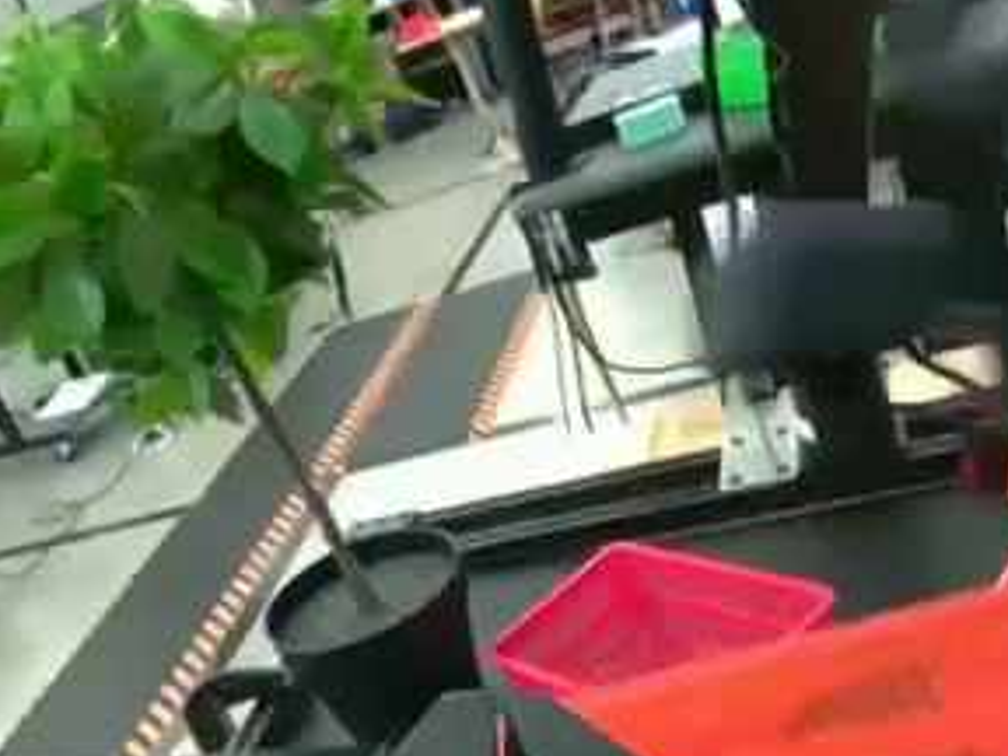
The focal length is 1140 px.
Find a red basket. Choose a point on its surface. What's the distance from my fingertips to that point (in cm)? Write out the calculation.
Where the fingertips would meet: at (499, 741), depth ≈ 11.0 cm
Red basket: at (652, 607), depth ≈ 67.0 cm
Forward = object depth − fingertip depth = 67.0 − 11.0 = 56.0 cm
Right of the fingertips ≈ 14.2 cm
Down from the fingertips ≈ 1.9 cm
Total distance = √(forward² + right² + down²) = √(56.0² + 14.2² + 1.9²) = 57.8 cm
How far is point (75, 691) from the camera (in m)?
2.993
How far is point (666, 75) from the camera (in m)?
1.152
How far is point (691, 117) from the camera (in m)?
1.134
